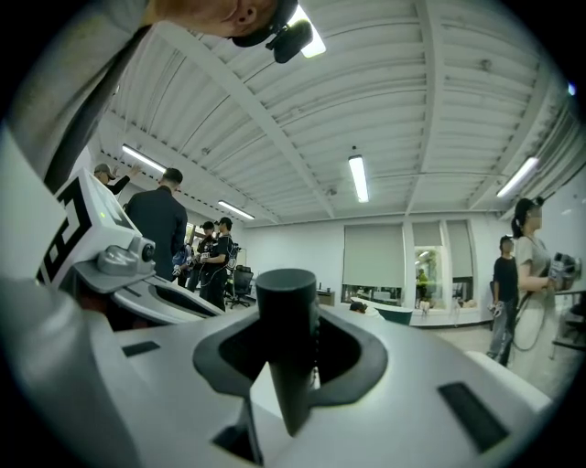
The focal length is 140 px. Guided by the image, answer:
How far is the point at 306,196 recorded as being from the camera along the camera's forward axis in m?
3.117

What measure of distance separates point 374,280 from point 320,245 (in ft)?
5.489

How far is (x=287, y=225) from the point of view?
14.835 feet

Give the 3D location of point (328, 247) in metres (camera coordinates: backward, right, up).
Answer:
(-3.700, 0.977, -0.294)

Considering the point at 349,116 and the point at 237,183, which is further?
the point at 237,183

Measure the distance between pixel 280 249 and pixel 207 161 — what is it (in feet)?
10.294

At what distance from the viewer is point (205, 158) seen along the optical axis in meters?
2.115

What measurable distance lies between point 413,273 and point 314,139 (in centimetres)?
330.3

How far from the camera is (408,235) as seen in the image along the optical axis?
2685 millimetres

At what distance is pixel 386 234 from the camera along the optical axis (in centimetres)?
306.5

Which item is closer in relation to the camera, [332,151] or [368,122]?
[368,122]

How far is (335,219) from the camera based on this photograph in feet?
12.461

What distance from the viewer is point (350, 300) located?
3120 mm

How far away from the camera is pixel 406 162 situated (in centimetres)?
164.6

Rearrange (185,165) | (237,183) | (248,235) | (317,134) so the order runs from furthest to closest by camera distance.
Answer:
1. (248,235)
2. (237,183)
3. (185,165)
4. (317,134)

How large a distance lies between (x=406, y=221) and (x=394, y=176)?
1650 mm

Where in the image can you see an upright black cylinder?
(287, 320)

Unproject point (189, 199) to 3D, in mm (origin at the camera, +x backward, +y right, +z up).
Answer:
(-3646, -3196, 1153)
